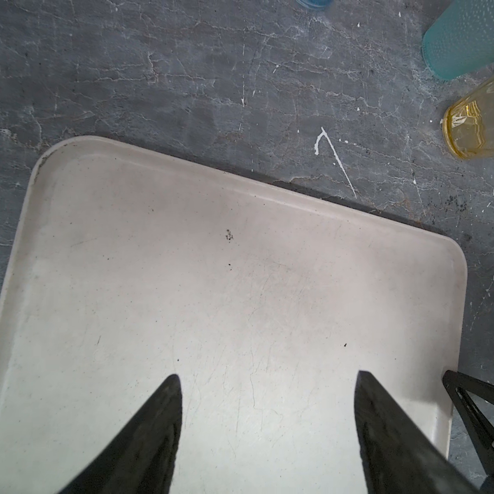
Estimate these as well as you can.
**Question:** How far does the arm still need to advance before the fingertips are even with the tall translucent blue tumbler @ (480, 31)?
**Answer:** ~9.2 in.

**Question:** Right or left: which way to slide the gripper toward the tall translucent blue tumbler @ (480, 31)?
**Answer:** Right.

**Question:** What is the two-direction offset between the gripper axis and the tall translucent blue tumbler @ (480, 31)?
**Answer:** 7.6 in right and 5.1 in up.

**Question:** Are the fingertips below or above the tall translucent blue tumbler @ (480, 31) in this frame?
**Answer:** Below.

